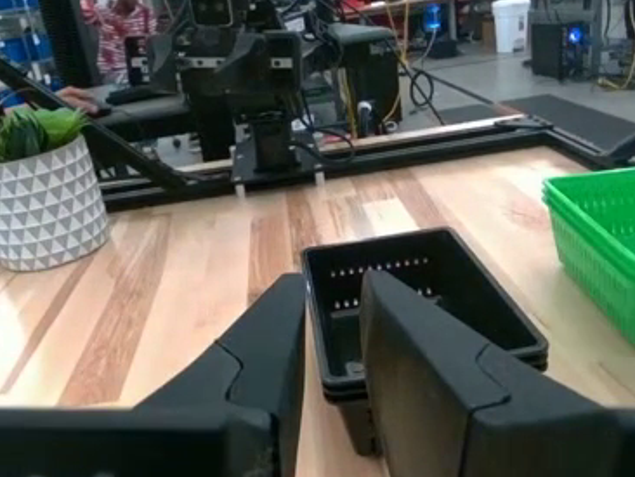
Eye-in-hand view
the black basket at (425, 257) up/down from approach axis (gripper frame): 133 millimeters down.
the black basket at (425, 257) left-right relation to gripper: Right.
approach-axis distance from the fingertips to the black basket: 283 millimeters.
